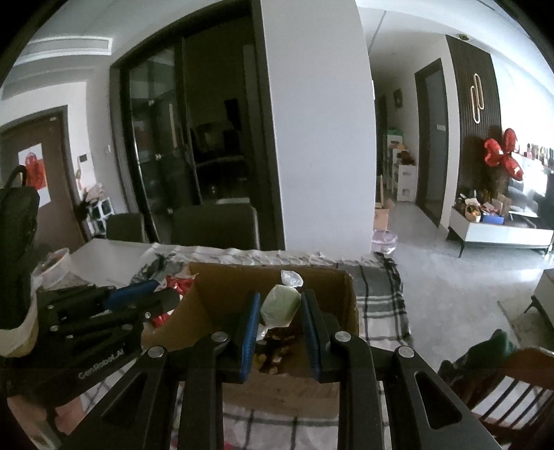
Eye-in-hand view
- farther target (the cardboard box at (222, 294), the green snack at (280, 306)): the cardboard box
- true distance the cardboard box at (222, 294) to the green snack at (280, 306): 0.22 metres
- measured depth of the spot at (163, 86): 1.20 metres
